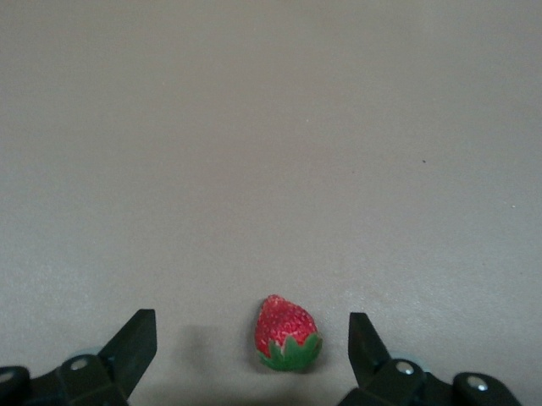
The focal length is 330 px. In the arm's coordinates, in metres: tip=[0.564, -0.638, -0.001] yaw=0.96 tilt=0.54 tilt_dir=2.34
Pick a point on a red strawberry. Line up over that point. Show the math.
Red strawberry: at (286, 337)
Going straight down, the gripper lands at: (253, 330)
Error right in the image ≈ 0.014 m
Error up in the image ≈ -0.005 m
Image right, in the arm's axes = (cos(yaw), sin(yaw)) = (cos(0.96), sin(0.96)) = (0.574, 0.819)
Image up, in the arm's axes = (-sin(yaw), cos(yaw)) = (-0.819, 0.574)
Move = error right × image right + error up × image up = 0.014 × (0.574, 0.819) + (-0.005) × (-0.819, 0.574) = (0.012, 0.009) m
Target = tip + move = (0.564, -0.638) + (0.012, 0.009) = (0.576, -0.629) m
Length of the move = √(0.012² + 0.009²) = 0.015 m
Already lined up (within 0.02 m)? 0.015 < 0.02, so yes
